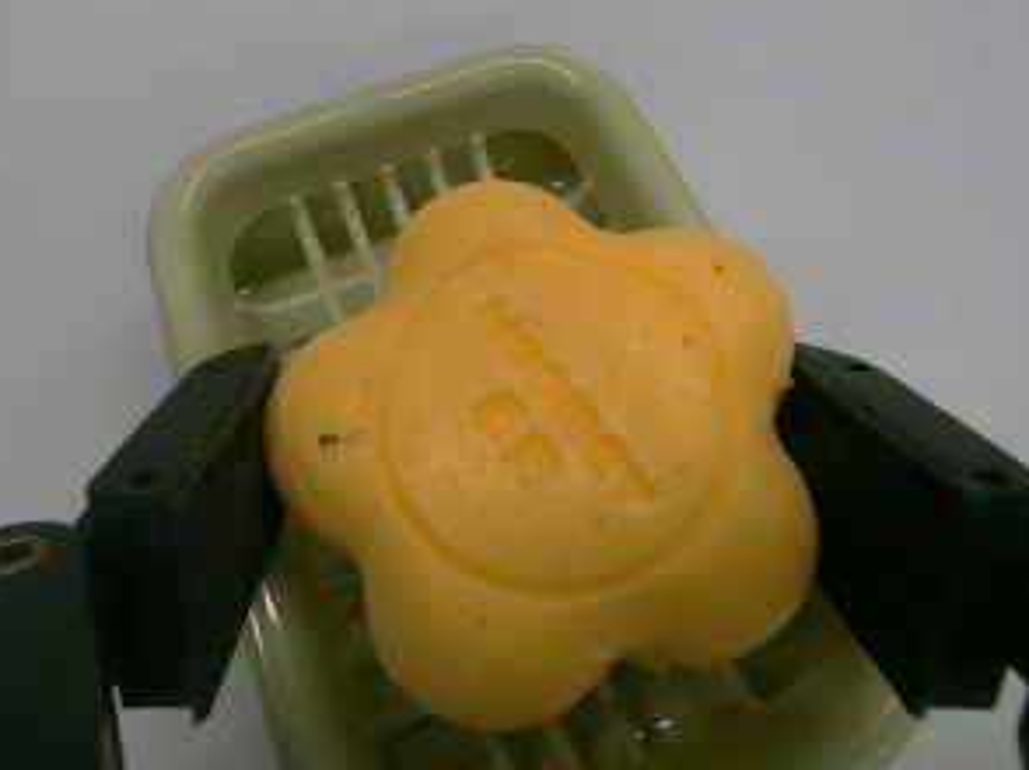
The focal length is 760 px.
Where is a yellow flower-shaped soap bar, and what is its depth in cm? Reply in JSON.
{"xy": [530, 456], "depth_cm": 7.1}
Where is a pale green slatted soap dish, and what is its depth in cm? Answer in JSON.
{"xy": [281, 211], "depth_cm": 13.2}
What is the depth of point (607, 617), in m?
0.069
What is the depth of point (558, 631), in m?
0.068
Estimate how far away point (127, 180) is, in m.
0.162
